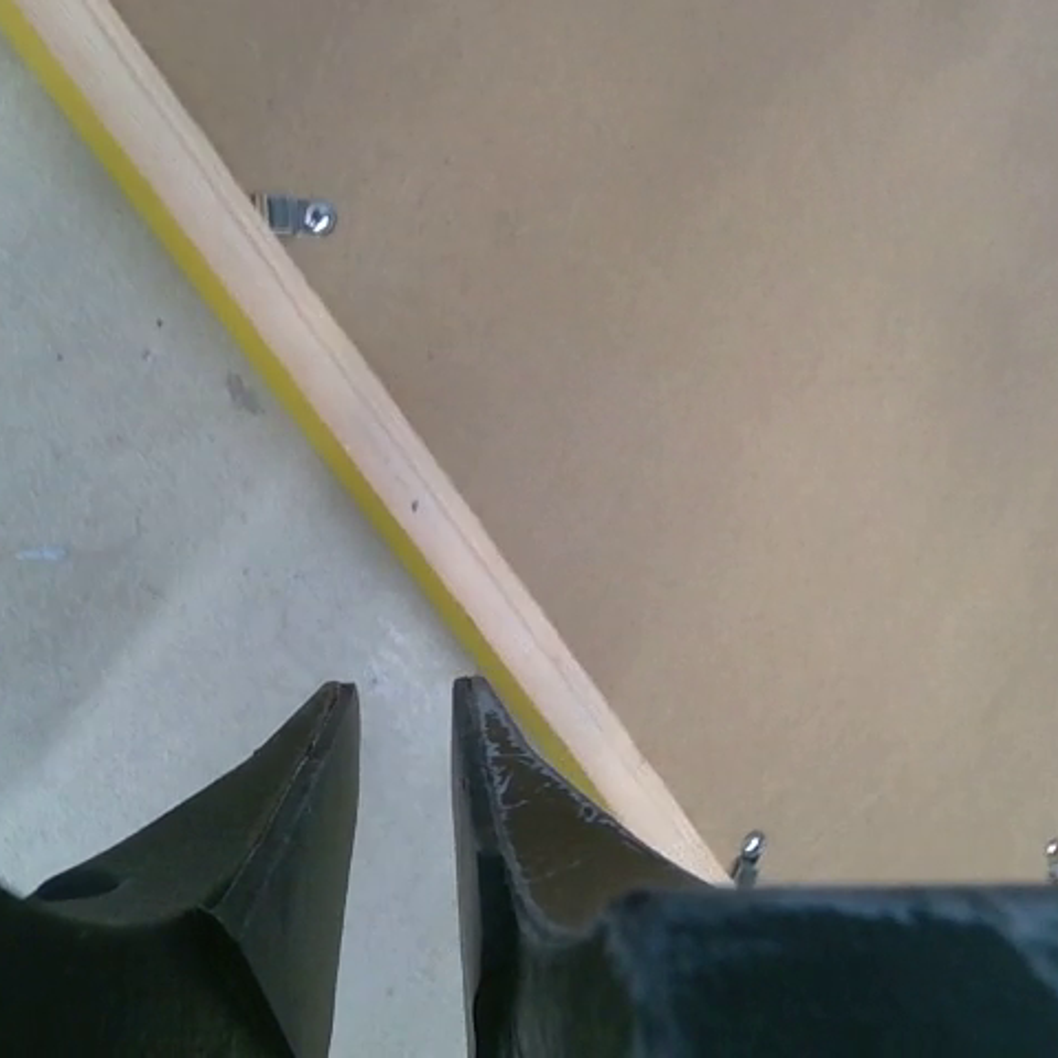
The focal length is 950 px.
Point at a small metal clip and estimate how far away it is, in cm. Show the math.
Position in the image: (296, 214)
Edges: (261, 212), (335, 222)
Size in the image = √((335 - 261)² + (222 - 212)²) = 75 px
Real size ≈ 1.6 cm
Depth = focal length × real size / size in the image = 950 × 1.6 / 75 = 20.3 cm
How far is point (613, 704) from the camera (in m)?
0.240
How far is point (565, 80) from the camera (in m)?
0.228
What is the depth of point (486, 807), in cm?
9.1
